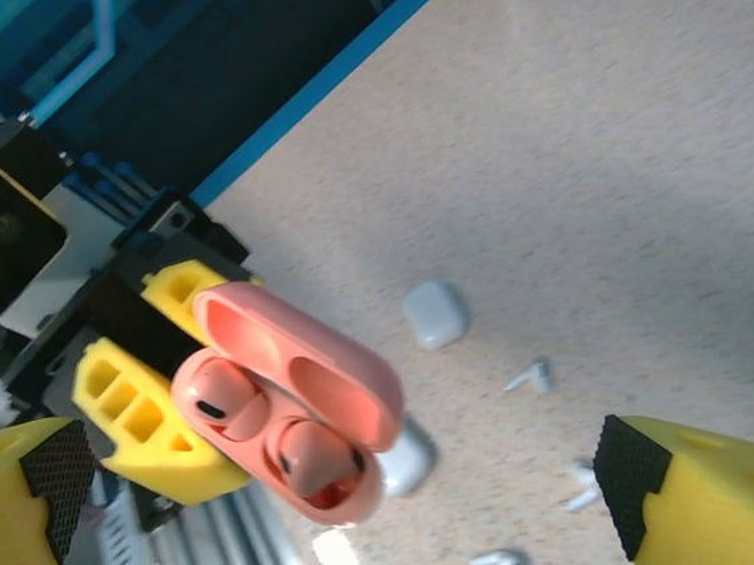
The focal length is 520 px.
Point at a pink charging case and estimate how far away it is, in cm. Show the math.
Position in the image: (315, 374)
Edges: (247, 470), (328, 327)
Apparent span = √((328 - 247)² + (470 - 327)²) = 164 px
True span ≈ 4.1 cm
Distance = focal length · true span / apparent span = 520 · 4.1 / 164 = 13.0 cm
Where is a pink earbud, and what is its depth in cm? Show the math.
Position in the image: (315, 458)
Edges: (300, 422), (331, 484)
Apparent span = √((331 - 300)² + (484 - 422)²) = 69 px
True span ≈ 1.5 cm
Distance = focal length · true span / apparent span = 520 · 1.5 / 69 = 11.3 cm
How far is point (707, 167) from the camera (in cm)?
39.6
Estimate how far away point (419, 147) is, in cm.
56.9
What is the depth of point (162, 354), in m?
0.203
